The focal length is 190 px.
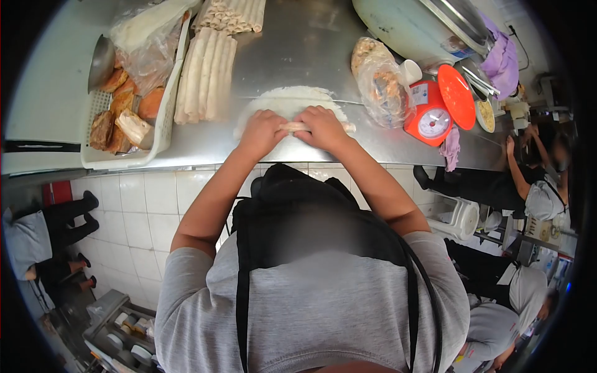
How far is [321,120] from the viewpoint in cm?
34.6

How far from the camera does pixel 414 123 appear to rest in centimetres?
40.3

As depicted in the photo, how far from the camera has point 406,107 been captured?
0.424 meters

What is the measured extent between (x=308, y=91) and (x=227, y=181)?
10.57 inches

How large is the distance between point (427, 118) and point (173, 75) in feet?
1.998

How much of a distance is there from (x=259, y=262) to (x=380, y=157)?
39.7cm

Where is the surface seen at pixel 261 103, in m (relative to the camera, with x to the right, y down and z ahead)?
(-0.067, -0.179, 0.387)

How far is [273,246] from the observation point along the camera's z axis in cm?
18.4

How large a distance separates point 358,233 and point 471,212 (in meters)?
1.303

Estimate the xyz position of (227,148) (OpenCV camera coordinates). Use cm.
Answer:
(-14.3, -8.0, 40.1)

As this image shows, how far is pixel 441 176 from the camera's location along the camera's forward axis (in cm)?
119.2

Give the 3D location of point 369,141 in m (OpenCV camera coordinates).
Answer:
(0.192, -0.106, 0.433)

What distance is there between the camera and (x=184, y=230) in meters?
0.266

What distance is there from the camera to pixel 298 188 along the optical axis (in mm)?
362

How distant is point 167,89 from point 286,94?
0.824 ft

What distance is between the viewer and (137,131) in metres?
0.288

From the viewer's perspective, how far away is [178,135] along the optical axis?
360mm

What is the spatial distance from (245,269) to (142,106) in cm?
40.6
